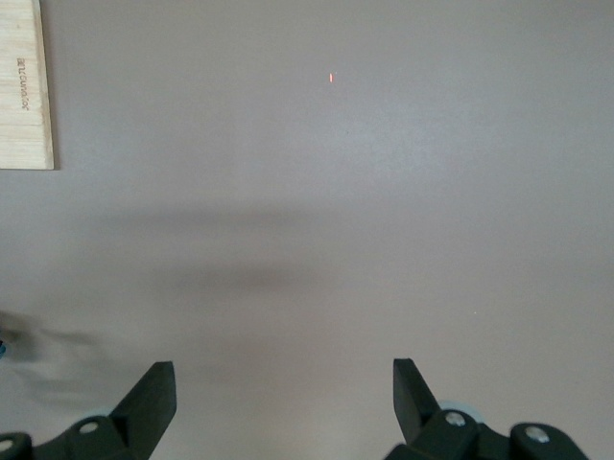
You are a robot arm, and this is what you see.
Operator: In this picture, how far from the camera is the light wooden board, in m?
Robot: 0.548
